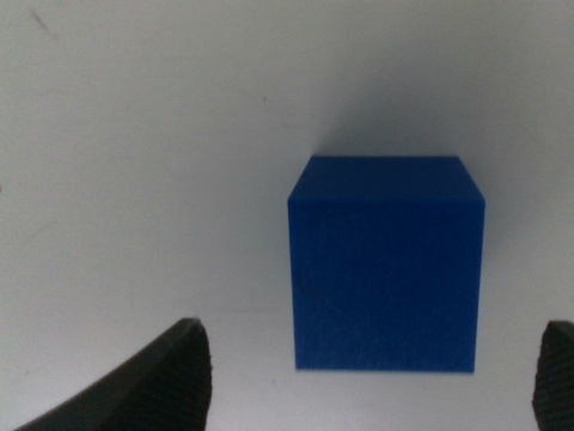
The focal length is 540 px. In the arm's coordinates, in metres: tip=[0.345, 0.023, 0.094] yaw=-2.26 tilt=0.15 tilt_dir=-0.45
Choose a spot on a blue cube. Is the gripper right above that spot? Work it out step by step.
Blue cube: pixel (386, 263)
Going straight down, the gripper lands at: (369, 321)
Gap right in the picture ~ 0.004 m
Gap up in the picture ~ 0.016 m
Picture right, in the arm's axes = (cos(yaw), sin(yaw)) = (cos(-2.26), sin(-2.26)) = (-0.636, -0.772)
Picture up, in the arm's axes = (-sin(yaw), cos(yaw)) = (0.772, -0.636)
Move = gap right * picture right + gap up * picture up = 0.004 * (-0.636, -0.772) + 0.016 * (0.772, -0.636) = (0.010, -0.013) m
Goal = tip + move = (0.345, 0.023) + (0.010, -0.013) = (0.355, 0.010) m
Length of the move = sqrt(0.010**2 + (-0.013)**2) = 0.016 m
Lined up (within 0.02 m)? 0.016 < 0.02, so yes
